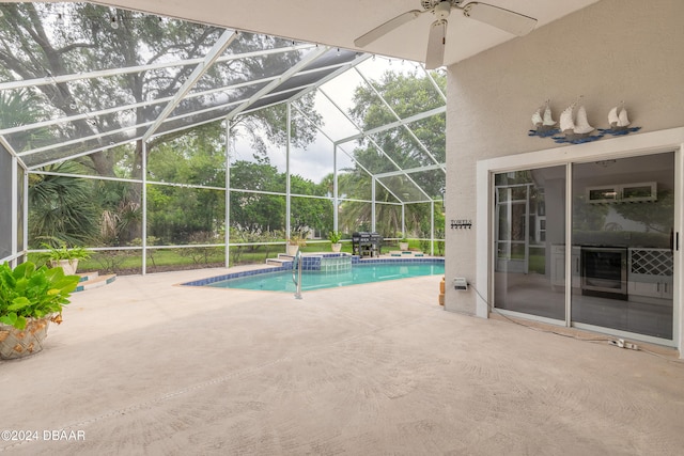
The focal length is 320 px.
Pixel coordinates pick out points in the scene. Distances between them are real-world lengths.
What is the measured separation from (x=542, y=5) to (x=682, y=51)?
1.39 meters

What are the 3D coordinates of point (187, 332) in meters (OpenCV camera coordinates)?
(-1.82, 1.24, 3.77)

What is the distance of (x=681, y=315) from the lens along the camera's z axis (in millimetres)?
3123

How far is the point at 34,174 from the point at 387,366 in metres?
8.74

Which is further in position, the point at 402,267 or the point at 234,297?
the point at 402,267

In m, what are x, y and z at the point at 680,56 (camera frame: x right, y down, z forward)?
(3.26, -1.66, 3.07)

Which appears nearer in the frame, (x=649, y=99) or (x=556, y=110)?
(x=649, y=99)

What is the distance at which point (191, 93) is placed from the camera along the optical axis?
20.4 feet

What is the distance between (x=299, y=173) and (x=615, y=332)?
32.9ft

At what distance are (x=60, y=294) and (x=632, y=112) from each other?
6.29 meters

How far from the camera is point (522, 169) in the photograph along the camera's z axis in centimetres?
431

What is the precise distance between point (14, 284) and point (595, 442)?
4767mm

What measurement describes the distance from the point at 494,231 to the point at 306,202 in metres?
8.29

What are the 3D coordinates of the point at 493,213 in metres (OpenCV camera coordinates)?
(2.17, -0.21, 4.57)

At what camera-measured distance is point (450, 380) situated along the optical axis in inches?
103

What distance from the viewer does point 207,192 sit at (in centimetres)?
1008

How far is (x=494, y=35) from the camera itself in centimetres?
416

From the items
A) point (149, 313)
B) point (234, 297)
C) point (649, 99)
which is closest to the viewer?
point (649, 99)

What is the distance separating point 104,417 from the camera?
206 centimetres

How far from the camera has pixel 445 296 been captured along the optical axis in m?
5.00

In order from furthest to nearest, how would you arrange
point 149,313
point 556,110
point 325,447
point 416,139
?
1. point 416,139
2. point 149,313
3. point 556,110
4. point 325,447

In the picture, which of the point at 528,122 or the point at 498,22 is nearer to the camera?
the point at 498,22

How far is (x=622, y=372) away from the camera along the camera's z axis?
282 cm
